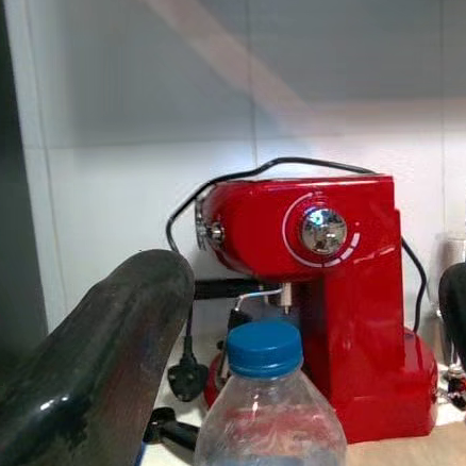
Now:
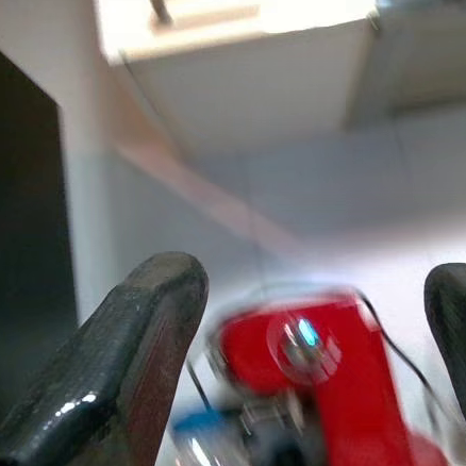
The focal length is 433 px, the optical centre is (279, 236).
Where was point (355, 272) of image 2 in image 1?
[360, 148]
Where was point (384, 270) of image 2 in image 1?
[392, 151]
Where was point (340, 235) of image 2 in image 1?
[351, 102]
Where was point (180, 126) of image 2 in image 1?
out of view
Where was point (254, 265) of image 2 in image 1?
[247, 122]
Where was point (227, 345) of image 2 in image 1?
[223, 216]
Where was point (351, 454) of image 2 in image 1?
[352, 348]
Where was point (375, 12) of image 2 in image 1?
out of view
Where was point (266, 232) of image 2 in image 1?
[265, 84]
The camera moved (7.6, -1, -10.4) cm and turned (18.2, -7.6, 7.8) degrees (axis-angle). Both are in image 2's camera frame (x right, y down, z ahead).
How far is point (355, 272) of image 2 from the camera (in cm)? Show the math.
Match in image 1: (360, 148)
Lens distortion: small
Without the rotation = (360, 148) rotated by (-18.2, 7.6, -7.8) degrees = (416, 272)
Shift in x = 416 - 355 = 61 px
Pixels from centre = 416 - 279 = 137 px
Depth = (focal length * move right - pixels from centre * move ahead) / shift = (433 * 7.6 - 137 * (-10.4)) / 61 = (3290.8 - (-1424.8)) / 61 = 4715.6 / 61 = 77.3 cm
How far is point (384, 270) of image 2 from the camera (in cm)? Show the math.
Match in image 1: (392, 151)
Lens distortion: small
Without the rotation = (392, 151) rotated by (-18.2, 7.6, -7.8) degrees = (450, 270)
Shift in x = 450 - 384 = 66 px
Pixels from centre = 450 - 279 = 171 px
Depth = (focal length * move right - pixels from centre * move ahead) / shift = (433 * 7.6 - 171 * (-10.4)) / 66 = (3290.8 - (-1778.4)) / 66 = 5069.2 / 66 = 76.8 cm
